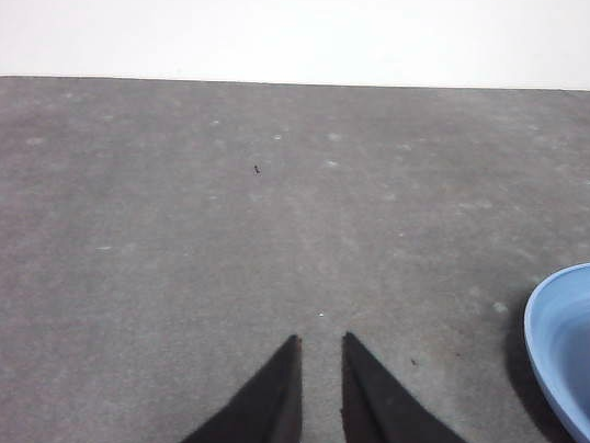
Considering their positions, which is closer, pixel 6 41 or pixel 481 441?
pixel 481 441

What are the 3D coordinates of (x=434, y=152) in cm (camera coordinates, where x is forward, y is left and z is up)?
(54.2, -15.4, 7.6)

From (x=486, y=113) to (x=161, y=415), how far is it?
1.921 ft

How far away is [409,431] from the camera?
7.7 centimetres

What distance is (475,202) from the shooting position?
44.8cm

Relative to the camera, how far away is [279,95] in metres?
0.678

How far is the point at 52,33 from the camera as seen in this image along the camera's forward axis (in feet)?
2.163

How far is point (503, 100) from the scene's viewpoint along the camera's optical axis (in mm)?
723

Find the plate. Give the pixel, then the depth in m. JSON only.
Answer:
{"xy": [567, 339], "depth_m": 0.294}

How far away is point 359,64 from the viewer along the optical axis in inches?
28.59

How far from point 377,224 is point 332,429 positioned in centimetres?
20.0

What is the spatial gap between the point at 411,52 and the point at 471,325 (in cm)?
52.5

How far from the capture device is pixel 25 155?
480 millimetres

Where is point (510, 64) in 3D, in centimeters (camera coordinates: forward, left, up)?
(75.3, -33.0, 24.1)

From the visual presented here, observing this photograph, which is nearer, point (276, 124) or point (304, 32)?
point (276, 124)

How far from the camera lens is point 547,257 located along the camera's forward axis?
377 mm

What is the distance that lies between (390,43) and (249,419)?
2.332ft

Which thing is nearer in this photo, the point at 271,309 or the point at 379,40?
the point at 271,309
